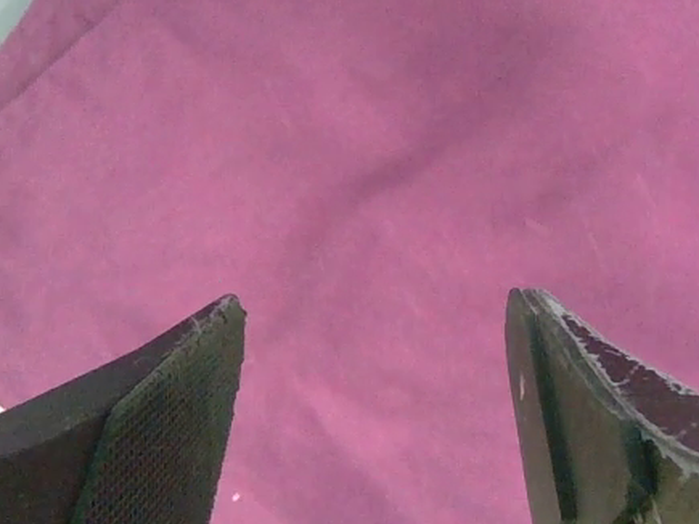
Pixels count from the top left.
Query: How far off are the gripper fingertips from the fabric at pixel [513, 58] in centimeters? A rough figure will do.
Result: I estimate 13 centimetres.
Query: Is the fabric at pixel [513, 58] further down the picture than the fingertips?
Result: No.
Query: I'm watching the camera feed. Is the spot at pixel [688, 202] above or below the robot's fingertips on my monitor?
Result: In the frame, the spot at pixel [688, 202] is above the robot's fingertips.
